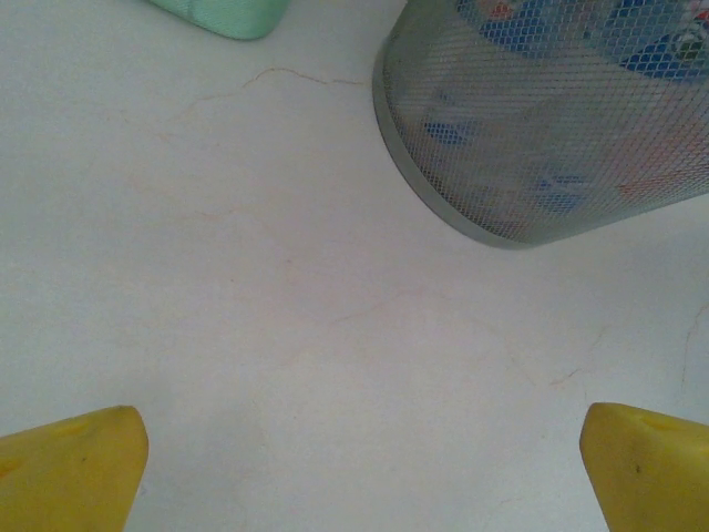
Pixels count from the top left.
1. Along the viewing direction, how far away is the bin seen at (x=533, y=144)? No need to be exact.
about 23cm
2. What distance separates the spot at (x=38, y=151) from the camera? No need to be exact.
about 21cm
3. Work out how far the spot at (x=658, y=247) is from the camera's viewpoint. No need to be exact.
about 42cm
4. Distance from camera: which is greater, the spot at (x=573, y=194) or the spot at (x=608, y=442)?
the spot at (x=573, y=194)
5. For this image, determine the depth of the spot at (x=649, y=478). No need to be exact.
about 7cm
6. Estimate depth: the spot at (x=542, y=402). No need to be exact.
about 30cm
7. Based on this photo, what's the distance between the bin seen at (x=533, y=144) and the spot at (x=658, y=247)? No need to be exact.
about 28cm
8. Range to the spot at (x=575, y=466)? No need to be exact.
about 30cm
